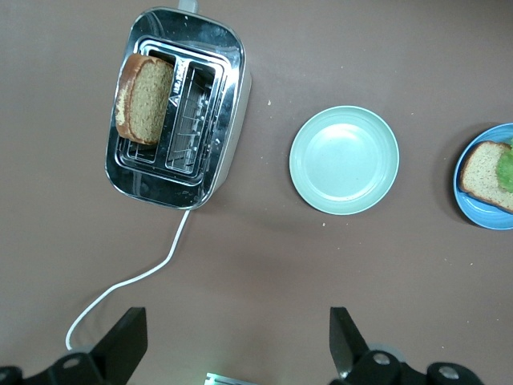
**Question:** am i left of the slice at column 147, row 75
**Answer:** nope

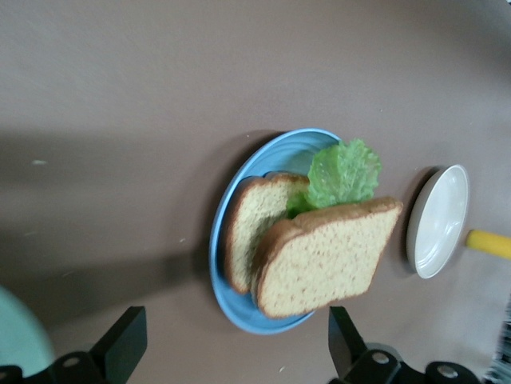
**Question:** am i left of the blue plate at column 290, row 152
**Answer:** yep

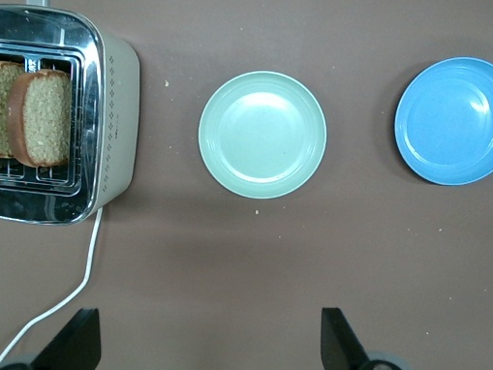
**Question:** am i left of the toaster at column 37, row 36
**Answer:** nope

